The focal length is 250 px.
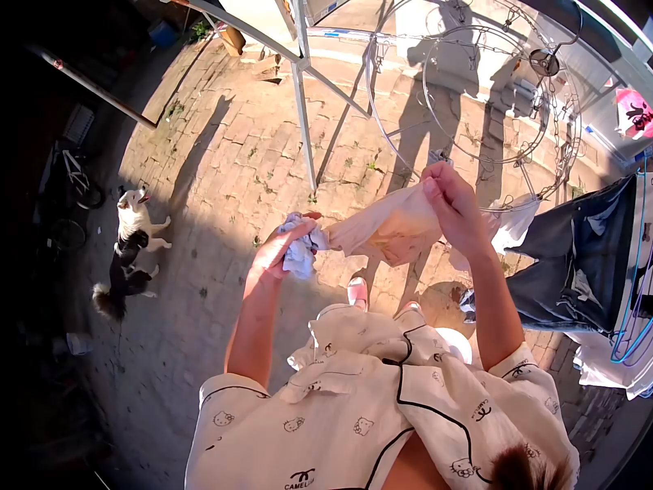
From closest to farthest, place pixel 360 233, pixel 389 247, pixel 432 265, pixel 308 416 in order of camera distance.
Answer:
pixel 308 416, pixel 360 233, pixel 389 247, pixel 432 265

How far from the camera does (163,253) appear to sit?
166.5 centimetres

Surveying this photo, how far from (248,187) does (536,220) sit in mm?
1576

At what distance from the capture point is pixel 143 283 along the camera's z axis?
161.8 cm

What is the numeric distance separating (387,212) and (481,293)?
6.26 inches

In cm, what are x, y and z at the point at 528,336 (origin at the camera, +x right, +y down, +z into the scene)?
(113.9, 52.7, 100.7)

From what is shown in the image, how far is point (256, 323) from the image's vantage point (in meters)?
0.355

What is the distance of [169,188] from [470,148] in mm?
2263

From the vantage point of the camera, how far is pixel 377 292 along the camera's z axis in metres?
1.319

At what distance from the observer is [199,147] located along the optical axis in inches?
69.04

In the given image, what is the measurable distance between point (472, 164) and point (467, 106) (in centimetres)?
44.0

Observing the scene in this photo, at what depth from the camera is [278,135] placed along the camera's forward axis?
5.172ft

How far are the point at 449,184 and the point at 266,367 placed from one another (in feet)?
1.209

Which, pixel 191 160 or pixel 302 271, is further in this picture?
pixel 191 160

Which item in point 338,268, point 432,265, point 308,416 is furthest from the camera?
point 338,268

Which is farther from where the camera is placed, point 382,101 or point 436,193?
point 382,101

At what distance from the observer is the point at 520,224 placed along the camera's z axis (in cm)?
39.7

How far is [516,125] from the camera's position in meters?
1.151

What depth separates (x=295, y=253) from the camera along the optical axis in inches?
14.55

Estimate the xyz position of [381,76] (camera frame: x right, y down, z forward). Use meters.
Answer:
(0.363, -1.168, 1.416)

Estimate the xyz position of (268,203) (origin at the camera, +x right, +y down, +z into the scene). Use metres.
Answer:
(-0.367, -0.260, 1.527)

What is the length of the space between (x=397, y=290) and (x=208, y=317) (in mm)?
1203

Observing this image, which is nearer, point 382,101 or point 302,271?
point 302,271
